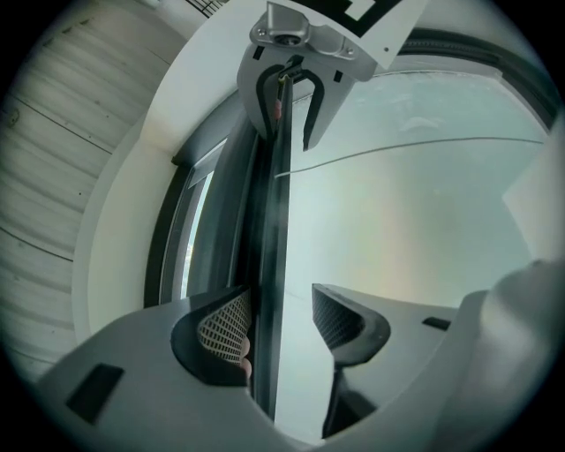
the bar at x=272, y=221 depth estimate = 10.5 centimetres
